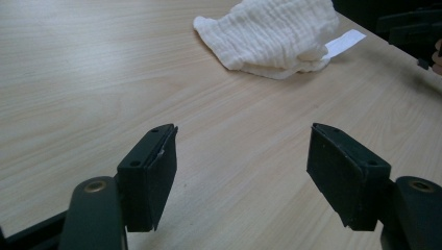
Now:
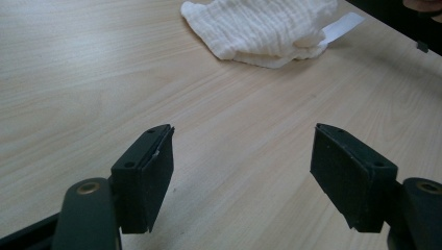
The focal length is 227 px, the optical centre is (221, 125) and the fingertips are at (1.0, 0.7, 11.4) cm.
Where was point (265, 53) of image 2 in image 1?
[271, 65]
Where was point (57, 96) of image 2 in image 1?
[81, 97]
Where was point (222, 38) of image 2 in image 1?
[231, 50]
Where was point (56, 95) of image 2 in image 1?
[81, 96]
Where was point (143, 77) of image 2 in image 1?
[157, 83]
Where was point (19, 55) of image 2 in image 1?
[49, 60]
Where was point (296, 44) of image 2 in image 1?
[300, 57]
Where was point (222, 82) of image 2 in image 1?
[230, 91]
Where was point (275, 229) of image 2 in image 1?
[277, 226]
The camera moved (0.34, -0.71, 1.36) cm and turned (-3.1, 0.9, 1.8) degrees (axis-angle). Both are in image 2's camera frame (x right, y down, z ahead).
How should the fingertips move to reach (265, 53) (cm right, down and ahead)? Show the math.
In image 1: (271, 65)
Lens distortion: small
Without the rotation = (271, 65) rotated by (3.1, -0.9, -1.8) degrees = (266, 50)
Shift in y = 50 - 53 = -3 px, too small to triangulate
Depth ~ 24.6 cm
Right of the camera = (x - centre x) * depth / focal length = (265 - 221) * 24.6 / 227 = 4.8 cm
Down from the camera = (y - centre y) * depth / focal length = (53 - 125) * 24.6 / 227 = -7.8 cm
From the fingertips = (right, down, depth) - fingertips = (4.8, -7.8, 24.6) - (1.0, 0.7, 11.4) = (3.8, -8.5, 13.2) cm
Would the fingertips close on that exact spot? no
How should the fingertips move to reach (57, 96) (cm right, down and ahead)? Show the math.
In image 1: (81, 97)
Lens distortion: small
Without the rotation = (81, 97) rotated by (3.1, -0.9, -1.8) degrees = (74, 89)
Shift in x = 74 - 57 = 17 px
Pixels from centre = 74 - 221 = -147 px
Depth = (focal length * move right - pixels from centre * move ahead) / shift = (227 * 0.34 - (-147) * 1.36) / 17 = (77.18 - (-199.92)) / 17 = 277.1 / 17 = 16.3 cm
Right of the camera = (x - centre x) * depth / focal length = (57 - 221) * 16.3 / 227 = -11.8 cm
Down from the camera = (y - centre y) * depth / focal length = (96 - 125) * 16.3 / 227 = -2.1 cm
From the fingertips = (right, down, depth) - fingertips = (-11.8, -2.1, 16.3) - (1.0, 0.7, 11.4) = (-12.8, -2.8, 4.9) cm
Would the fingertips close on that exact spot? no
